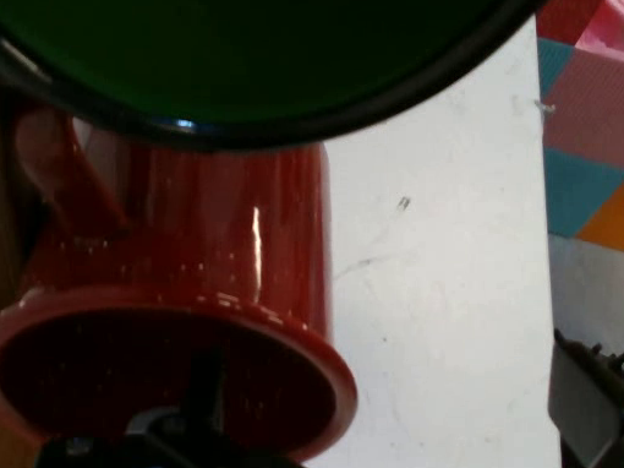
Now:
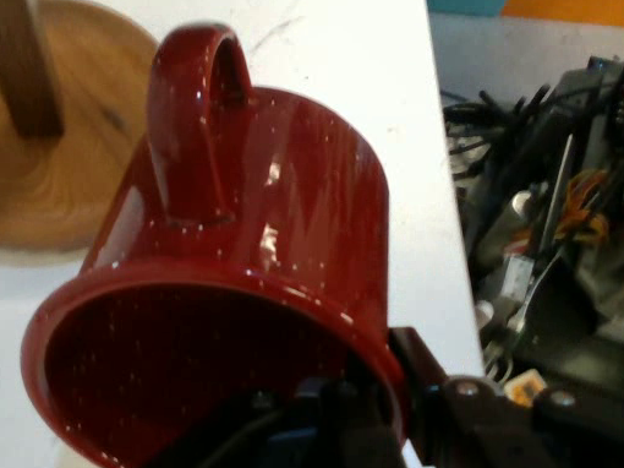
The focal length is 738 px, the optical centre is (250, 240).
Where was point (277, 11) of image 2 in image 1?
[360, 241]
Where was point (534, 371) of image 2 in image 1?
out of view
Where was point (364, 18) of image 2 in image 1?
[469, 273]
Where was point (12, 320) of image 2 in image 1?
out of view
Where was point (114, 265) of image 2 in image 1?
moved
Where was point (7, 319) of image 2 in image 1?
out of view
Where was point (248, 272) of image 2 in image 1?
moved
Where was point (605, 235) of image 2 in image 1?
out of view
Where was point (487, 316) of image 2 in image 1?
out of view
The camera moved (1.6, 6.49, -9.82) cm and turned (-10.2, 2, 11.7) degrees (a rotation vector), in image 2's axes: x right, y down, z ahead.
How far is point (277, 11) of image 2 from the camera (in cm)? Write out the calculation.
Match in image 1: (360, 241)
Lens distortion: small
With the camera's turn undone = (360, 241) rotated by (10.2, -2, -11.7) degrees = (320, 89)
Shift in y = 89 - 11 = 78 px
Pixels from centre = 89 - 240 = -151 px
Depth = (focal length · move down - pixels from centre · move ahead) / shift = (738 · 6.49 - (-151) · (-9.82)) / 78 = (4789.62 - 1482.82) / 78 = 3306.8 / 78 = 42.4 cm
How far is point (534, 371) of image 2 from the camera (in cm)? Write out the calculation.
Match in image 1: out of view, so can't triangulate
Depth by eye ≈ 76.2 cm
